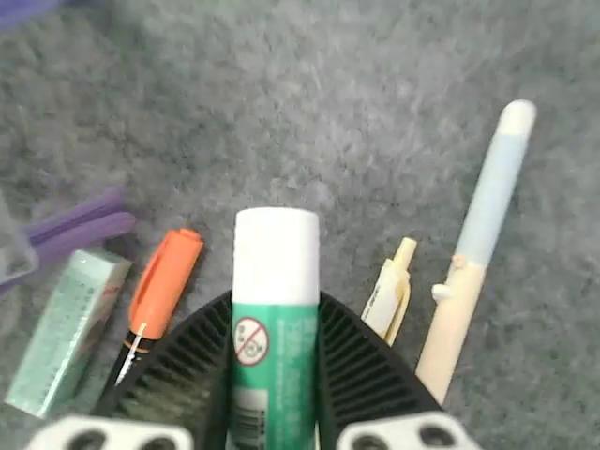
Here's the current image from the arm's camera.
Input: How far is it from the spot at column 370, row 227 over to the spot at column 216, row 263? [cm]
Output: My estimate is 6.2 cm.
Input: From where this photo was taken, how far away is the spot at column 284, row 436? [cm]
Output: The camera is 10.1 cm from the spot at column 284, row 436.
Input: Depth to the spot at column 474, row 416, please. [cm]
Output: Estimated at 16.2 cm.
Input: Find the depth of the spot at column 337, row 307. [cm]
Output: I'd say 11.3 cm.
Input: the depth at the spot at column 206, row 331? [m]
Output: Somewhere near 0.106 m.
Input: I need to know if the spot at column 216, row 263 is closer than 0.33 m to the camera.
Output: yes
